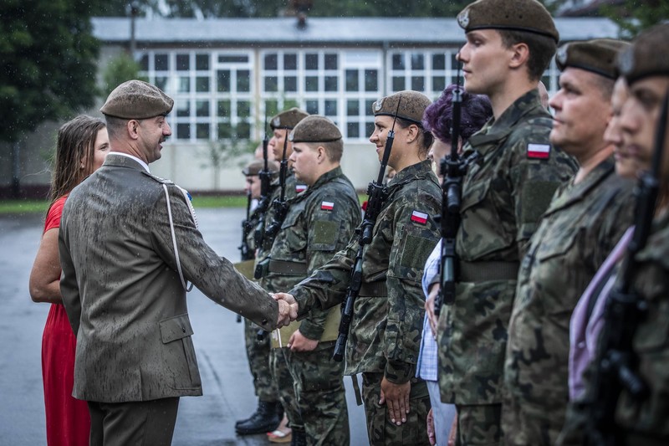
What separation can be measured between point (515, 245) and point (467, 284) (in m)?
0.22

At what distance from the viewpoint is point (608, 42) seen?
296cm

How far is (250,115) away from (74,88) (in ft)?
29.1

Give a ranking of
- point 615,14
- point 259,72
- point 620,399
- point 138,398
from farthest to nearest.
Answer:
point 259,72 → point 615,14 → point 138,398 → point 620,399

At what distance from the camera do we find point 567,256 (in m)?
2.63

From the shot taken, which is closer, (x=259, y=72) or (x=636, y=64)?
(x=636, y=64)

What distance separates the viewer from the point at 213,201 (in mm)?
40031

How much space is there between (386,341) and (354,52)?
45.9m

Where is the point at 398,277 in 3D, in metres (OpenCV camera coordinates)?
(0.32, 0.27, 4.57)

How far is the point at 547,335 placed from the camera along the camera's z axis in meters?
2.68

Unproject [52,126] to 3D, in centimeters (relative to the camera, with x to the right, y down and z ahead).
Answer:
(-1420, -484, 4634)

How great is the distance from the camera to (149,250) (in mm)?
4094

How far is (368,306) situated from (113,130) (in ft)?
5.44

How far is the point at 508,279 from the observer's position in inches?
126

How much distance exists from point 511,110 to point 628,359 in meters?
1.47

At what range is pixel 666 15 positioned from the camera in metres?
26.4

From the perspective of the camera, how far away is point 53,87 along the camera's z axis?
42812 mm

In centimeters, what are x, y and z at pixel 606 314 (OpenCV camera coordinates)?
(64, 22, 217)

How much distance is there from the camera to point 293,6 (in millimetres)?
53688

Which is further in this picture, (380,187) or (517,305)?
(380,187)

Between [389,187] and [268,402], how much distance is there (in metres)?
3.29

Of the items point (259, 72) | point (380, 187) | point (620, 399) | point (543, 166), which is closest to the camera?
point (620, 399)

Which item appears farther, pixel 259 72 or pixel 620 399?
pixel 259 72
